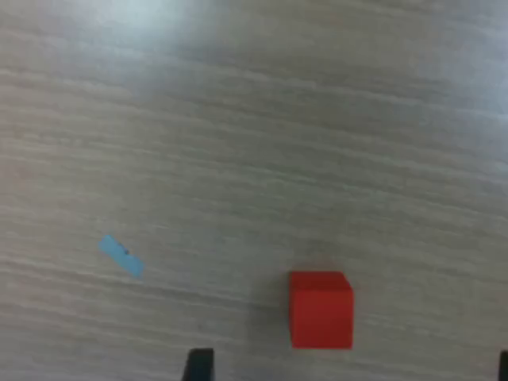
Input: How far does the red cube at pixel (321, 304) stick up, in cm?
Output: 2.6 cm
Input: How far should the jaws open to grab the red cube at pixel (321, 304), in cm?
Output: 2.6 cm
